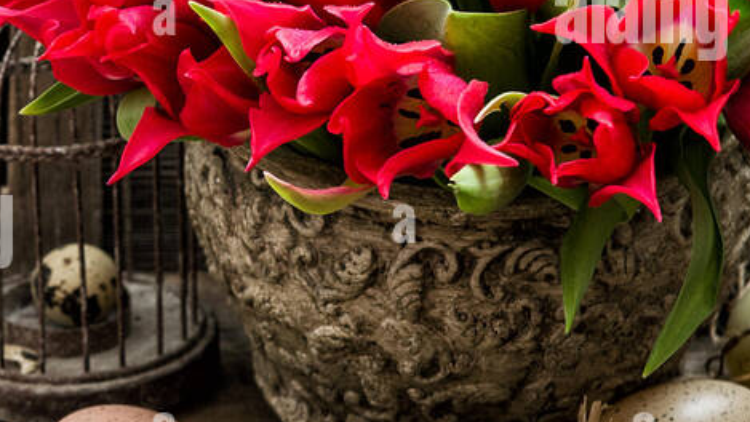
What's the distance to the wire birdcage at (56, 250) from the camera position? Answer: 1026 millimeters
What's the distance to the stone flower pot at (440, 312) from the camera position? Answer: 882 millimeters
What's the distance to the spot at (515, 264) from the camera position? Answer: 869 millimeters
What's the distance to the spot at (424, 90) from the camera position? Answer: 809 millimeters
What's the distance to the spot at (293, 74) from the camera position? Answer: 829 millimeters
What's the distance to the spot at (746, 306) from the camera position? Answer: 988 millimeters
